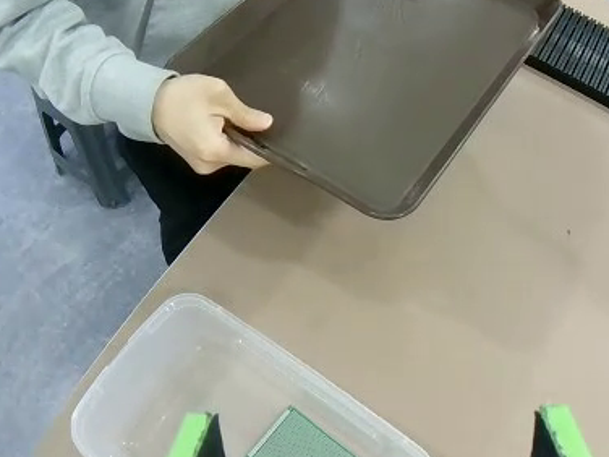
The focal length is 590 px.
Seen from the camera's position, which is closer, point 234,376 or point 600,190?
point 234,376

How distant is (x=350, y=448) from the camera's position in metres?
0.61

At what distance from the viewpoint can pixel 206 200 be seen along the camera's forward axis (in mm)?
936

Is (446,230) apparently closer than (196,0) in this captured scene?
No

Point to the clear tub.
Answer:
[136, 414]

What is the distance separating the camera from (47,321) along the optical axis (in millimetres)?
1576

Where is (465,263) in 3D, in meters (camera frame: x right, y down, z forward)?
(0.202, 0.044, 0.716)

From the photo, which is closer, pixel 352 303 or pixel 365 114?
pixel 365 114

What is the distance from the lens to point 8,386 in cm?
147.9

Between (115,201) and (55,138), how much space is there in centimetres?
27.1

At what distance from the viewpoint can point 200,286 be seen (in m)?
0.70

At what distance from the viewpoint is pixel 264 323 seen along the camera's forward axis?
0.68 metres

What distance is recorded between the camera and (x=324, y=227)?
739 millimetres

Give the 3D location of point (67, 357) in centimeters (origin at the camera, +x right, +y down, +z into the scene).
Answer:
(-67.4, 35.3, 153.0)

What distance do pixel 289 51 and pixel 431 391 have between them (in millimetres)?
416

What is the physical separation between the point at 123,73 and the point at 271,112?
0.15m

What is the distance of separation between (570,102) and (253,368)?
63.3 cm

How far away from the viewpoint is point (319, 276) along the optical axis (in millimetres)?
708
